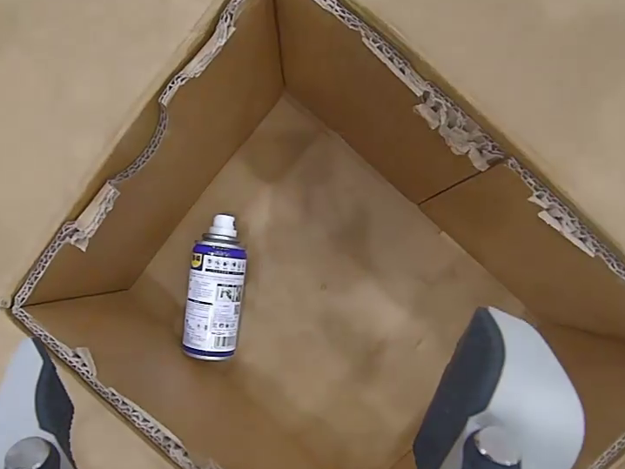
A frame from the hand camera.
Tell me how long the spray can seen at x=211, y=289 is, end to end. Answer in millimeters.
116 mm or so.
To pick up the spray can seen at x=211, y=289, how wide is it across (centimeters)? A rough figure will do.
I'd put it at 4 cm.
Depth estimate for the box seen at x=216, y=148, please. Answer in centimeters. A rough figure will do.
Roughly 32 cm.
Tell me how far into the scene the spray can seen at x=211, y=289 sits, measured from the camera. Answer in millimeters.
I'd estimate 328 mm.
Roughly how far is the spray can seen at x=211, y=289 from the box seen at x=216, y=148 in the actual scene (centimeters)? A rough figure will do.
I'd say 11 cm.
